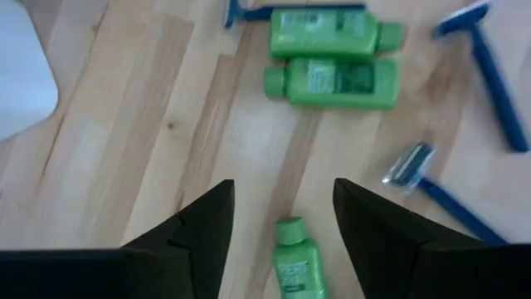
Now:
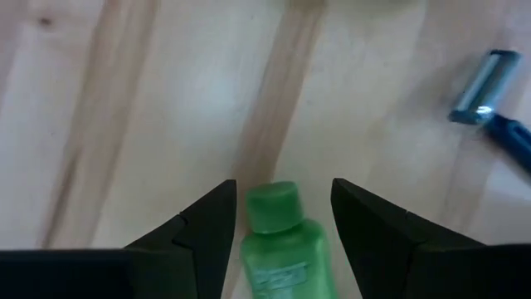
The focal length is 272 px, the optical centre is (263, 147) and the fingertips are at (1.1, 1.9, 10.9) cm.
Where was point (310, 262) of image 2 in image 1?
[309, 261]
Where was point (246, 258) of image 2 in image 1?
[275, 259]
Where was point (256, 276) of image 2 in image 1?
[280, 268]
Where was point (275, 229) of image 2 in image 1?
[291, 242]
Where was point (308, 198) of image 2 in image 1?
[309, 226]
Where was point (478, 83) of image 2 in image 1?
[409, 162]
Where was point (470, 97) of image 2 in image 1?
[403, 170]
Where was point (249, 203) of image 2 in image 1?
[276, 228]
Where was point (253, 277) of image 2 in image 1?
[278, 268]
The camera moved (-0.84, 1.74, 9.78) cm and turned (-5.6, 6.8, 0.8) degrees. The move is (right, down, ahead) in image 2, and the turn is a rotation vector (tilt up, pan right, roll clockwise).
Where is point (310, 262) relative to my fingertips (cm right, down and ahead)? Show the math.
Match in image 1: (309, 261)
Lens distortion: small
Corrected for the turn = (309, 261) rotated by (5.6, -6.8, -0.8) degrees = (277, 229)
Disparity in x = 277 - 310 = -33 px
Pixels from centre = 277 - 263 = 14 px
Depth = (focal length * move right - pixels from centre * move ahead) / disparity = (272 * (-0.84) - 14 * 9.78) / (-33) = (-228.48 - 136.92) / (-33) = -365.4 / (-33) = 11.1 cm
Right of the camera = (x - centre x) * depth / focal length = (310 - 263) * 11.1 / 272 = 1.9 cm
Down from the camera = (y - centre y) * depth / focal length = (262 - 147) * 11.1 / 272 = 4.7 cm
From the fingertips = (right, down, depth) - fingertips = (1.9, 4.7, 11.1) - (1.1, 1.9, 10.9) = (0.8, 2.8, 0.2) cm
Is that point where the fingertips would close? no
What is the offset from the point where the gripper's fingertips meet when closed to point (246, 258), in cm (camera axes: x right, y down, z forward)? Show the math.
Match in image 1: (275, 259)
Lens distortion: small
Corrected for the turn = (275, 259) rotated by (5.6, -6.8, -0.8) degrees = (244, 229)
Disparity in y = 229 - 258 = -29 px
Pixels from centre = 229 - 147 = 82 px
Depth = (focal length * move down - pixels from centre * move ahead) / disparity = (272 * 1.74 - 82 * 9.78) / (-29) = (473.28 - 801.96) / (-29) = -328.68 / (-29) = 11.3 cm
Right of the camera = (x - centre x) * depth / focal length = (246 - 263) * 11.3 / 272 = -0.7 cm
Down from the camera = (y - centre y) * depth / focal length = (258 - 147) * 11.3 / 272 = 4.6 cm
From the fingertips = (right, down, depth) - fingertips = (-0.7, 4.6, 11.3) - (1.1, 1.9, 10.9) = (-1.8, 2.7, 0.4) cm
Is that point where the fingertips would close? no
